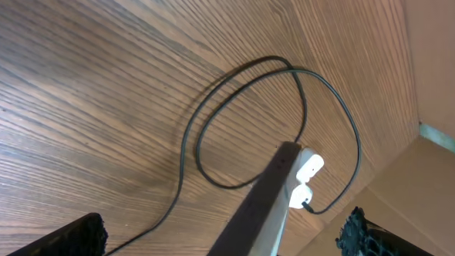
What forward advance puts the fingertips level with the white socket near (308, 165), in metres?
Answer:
Only counting the approach direction, the white socket near (308, 165) is forward of the fingertip plane by 0.325 metres.
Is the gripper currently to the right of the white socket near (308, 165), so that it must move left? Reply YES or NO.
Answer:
NO
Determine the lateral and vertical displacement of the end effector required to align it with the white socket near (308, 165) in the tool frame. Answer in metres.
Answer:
The sideways and vertical offset from the gripper's axis to the white socket near (308, 165) is 0.149 metres right and 0.176 metres down.
